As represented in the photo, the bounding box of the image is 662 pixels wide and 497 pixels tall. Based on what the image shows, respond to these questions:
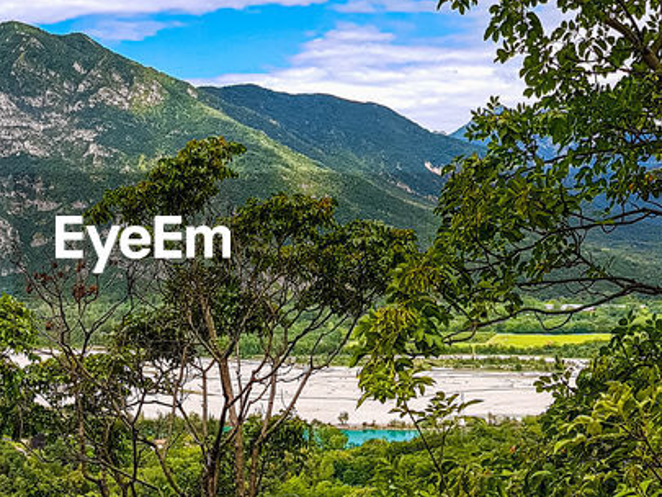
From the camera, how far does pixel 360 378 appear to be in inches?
198

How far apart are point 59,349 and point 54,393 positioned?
5.97 ft

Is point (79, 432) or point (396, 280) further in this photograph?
point (79, 432)

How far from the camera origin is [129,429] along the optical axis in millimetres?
12550

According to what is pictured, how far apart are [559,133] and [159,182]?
6698 mm

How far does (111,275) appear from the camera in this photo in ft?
41.2

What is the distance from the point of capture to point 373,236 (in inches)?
463

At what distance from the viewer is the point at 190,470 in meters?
26.0

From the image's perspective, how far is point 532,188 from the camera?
5349 mm

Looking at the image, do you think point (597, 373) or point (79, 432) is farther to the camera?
point (79, 432)

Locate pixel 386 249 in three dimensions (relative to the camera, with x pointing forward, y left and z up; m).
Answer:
(11.33, -0.66, -0.01)

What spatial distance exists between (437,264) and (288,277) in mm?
6969

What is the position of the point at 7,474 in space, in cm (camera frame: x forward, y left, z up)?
(2397, 812, -567)

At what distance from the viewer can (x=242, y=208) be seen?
40.2 feet

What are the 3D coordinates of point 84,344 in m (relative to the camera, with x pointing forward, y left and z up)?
(12.17, 3.15, -1.22)

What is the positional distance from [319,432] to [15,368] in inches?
1210

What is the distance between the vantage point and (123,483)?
1224 cm

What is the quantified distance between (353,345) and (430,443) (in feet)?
2.14

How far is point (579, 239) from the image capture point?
564cm

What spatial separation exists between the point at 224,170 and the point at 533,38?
6.36 m
